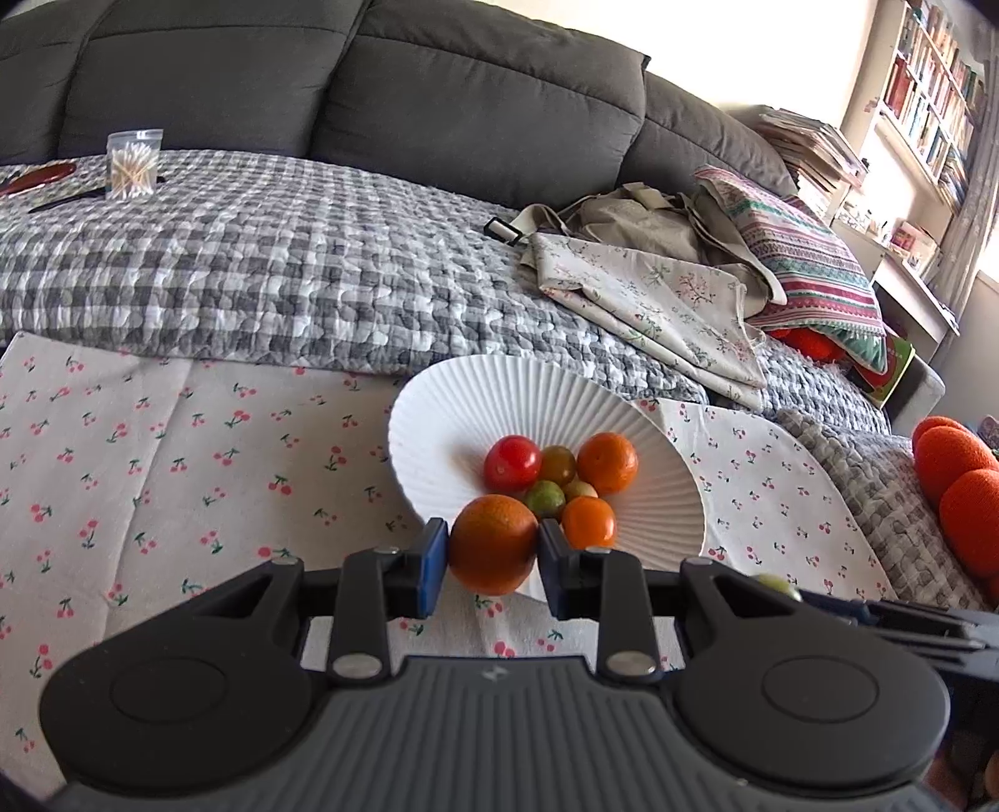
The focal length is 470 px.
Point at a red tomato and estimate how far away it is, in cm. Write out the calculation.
Pixel: (511, 466)
Edges: (484, 464), (541, 464)
Apparent span = 541 − 484 = 57 px
True span ≈ 3.6 cm
Depth = focal length × true span / apparent span = 470 × 3.6 / 57 = 29.7 cm
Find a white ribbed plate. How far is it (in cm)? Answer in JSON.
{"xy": [449, 415], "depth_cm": 31.0}
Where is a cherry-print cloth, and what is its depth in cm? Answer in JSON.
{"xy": [150, 480], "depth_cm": 22.0}
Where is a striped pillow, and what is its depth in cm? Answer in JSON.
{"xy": [830, 297], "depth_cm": 58.0}
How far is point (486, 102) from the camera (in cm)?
68.6
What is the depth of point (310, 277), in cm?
34.0
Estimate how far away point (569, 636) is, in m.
0.237
